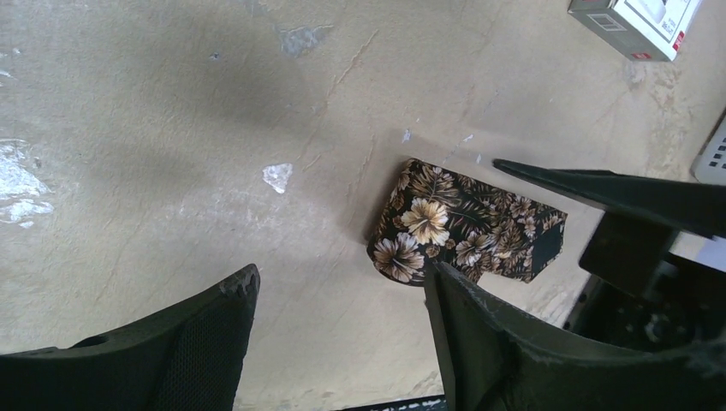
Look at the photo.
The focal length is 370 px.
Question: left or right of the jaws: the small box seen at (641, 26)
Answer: right

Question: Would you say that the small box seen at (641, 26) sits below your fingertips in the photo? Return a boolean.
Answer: false

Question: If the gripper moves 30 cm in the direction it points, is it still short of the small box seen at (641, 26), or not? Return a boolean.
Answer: false

